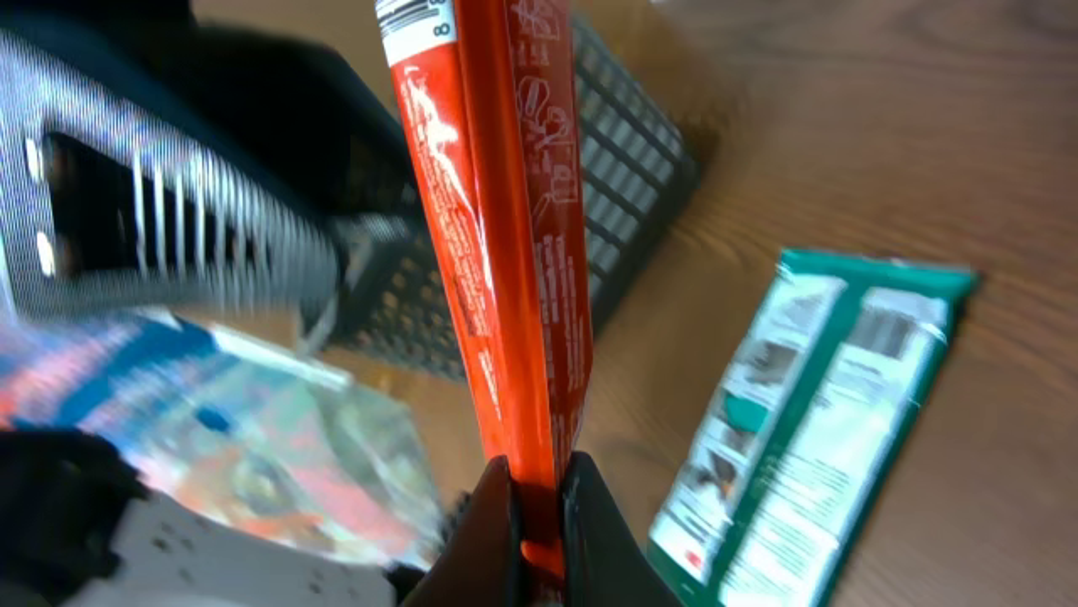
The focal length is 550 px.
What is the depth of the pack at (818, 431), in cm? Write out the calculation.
Actual size ≈ 13.0 cm
Edge pixels: (720, 384), (890, 466)
Size in pixels = √((890 - 720)² + (466 - 384)²) = 189 px
Depth = focal length · actual size / size in pixels = 550 · 13.0 / 189 = 37.8 cm
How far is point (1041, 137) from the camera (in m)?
0.35
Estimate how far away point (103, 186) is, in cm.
11.2
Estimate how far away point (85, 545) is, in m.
0.29
